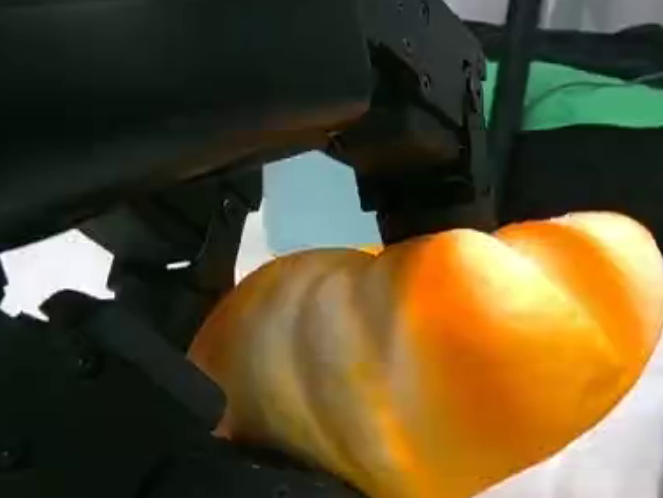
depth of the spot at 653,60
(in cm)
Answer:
72.8
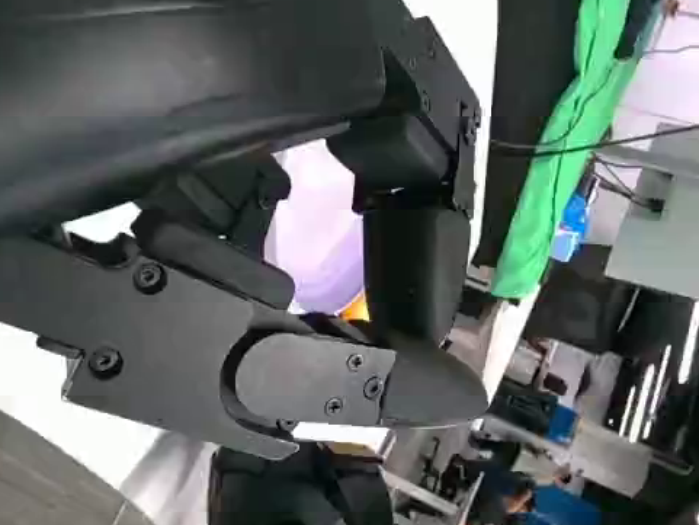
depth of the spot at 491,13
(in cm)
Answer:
57.9
